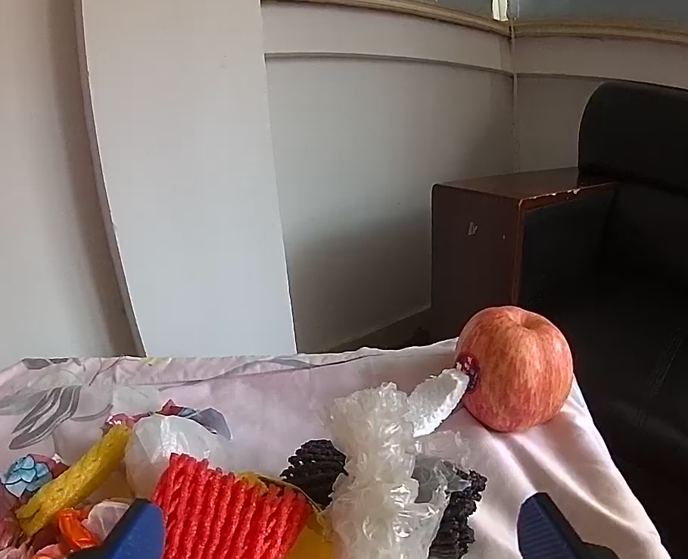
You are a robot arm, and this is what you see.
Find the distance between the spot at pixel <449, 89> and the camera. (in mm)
Around 1263 mm
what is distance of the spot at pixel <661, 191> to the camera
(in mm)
Around 880 mm
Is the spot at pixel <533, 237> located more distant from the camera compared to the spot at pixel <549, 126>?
No
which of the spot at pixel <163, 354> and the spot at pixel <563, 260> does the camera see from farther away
The spot at pixel <563, 260>
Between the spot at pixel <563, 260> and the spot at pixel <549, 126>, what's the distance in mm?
Around 752 mm
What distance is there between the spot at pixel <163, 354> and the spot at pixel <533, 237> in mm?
Around 632 mm
